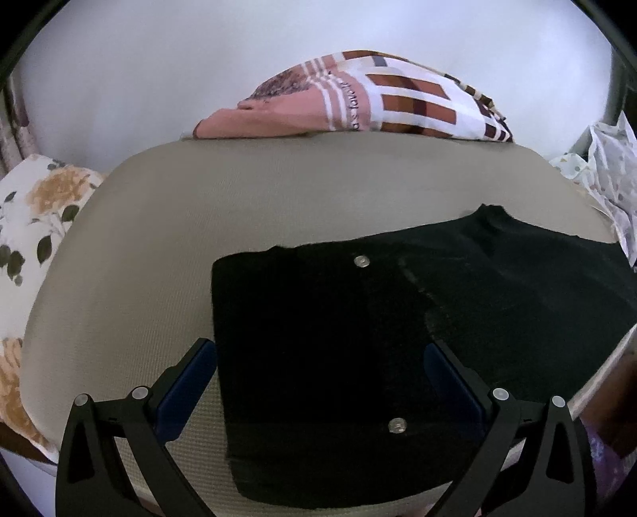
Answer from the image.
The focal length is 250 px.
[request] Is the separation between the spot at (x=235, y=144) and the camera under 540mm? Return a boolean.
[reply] True
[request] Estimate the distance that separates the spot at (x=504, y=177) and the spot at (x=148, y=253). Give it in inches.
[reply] Best guess: 23.0in.
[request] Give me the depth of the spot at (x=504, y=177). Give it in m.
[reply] It's roughly 0.343m from the lens.
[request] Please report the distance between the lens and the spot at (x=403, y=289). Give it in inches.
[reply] Its depth is about 6.6in.
